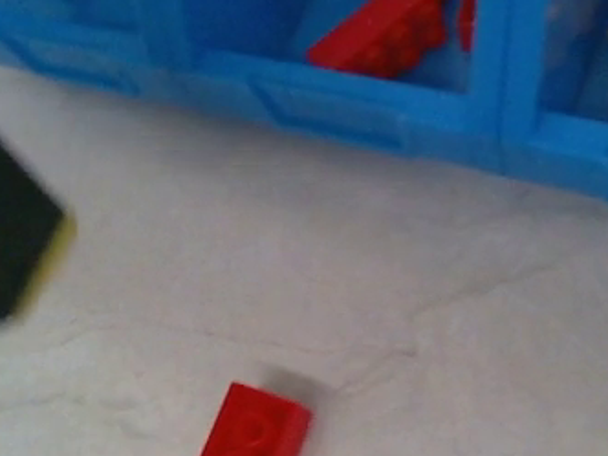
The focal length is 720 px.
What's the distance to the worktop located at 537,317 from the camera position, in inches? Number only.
11.2
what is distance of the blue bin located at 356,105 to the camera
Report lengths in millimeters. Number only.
296
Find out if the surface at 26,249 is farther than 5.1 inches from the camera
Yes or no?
Yes
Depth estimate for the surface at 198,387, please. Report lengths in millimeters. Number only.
325
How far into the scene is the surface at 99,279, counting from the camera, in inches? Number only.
14.6
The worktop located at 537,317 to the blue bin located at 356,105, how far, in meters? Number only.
0.114
